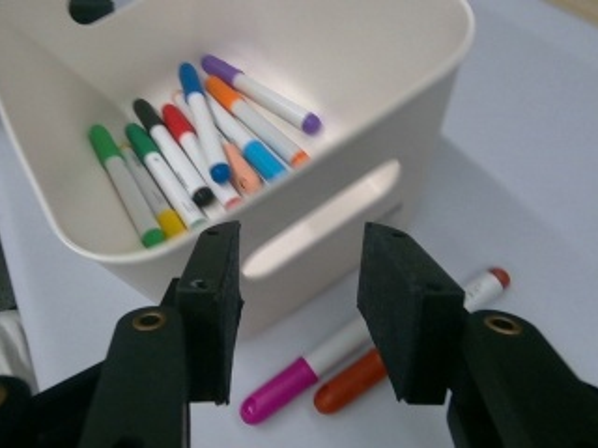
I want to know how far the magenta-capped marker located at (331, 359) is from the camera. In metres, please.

0.235 m.

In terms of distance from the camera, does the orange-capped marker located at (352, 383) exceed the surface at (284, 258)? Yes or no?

Yes.

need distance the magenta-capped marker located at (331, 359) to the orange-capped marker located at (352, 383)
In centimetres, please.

1.7 cm.

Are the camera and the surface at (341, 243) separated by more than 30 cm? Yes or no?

No.

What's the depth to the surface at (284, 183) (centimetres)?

13.4 cm.

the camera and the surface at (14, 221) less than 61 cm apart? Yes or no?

Yes.

